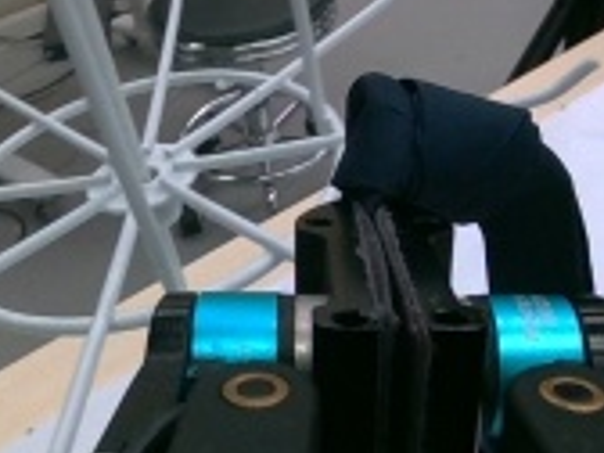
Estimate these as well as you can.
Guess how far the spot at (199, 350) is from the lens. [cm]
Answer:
approx. 8.5 centimetres
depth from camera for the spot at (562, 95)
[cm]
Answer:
approx. 57.6 centimetres
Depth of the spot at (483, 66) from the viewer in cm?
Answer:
approx. 190.9 centimetres
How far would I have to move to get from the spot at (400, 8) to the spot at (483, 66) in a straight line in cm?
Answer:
approx. 39.2 centimetres
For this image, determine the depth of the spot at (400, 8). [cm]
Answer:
approx. 218.9 centimetres
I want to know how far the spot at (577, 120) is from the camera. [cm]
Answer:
approx. 53.6 centimetres
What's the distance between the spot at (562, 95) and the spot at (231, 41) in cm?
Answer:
approx. 73.4 centimetres
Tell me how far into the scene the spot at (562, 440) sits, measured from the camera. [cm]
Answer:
approx. 6.6 centimetres
